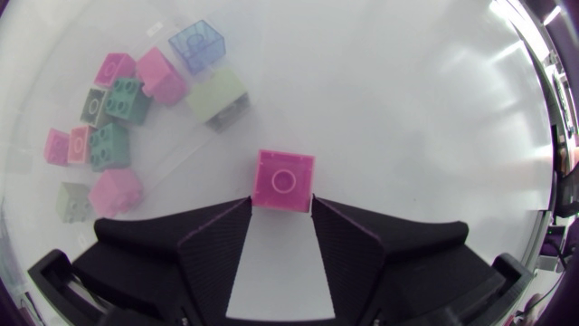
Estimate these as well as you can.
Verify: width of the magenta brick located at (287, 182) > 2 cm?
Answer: Yes
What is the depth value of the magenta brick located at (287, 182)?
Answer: 11.1 cm
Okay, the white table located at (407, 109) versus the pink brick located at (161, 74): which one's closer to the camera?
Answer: The pink brick
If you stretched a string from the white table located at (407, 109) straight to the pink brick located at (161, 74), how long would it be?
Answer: 18.2 cm
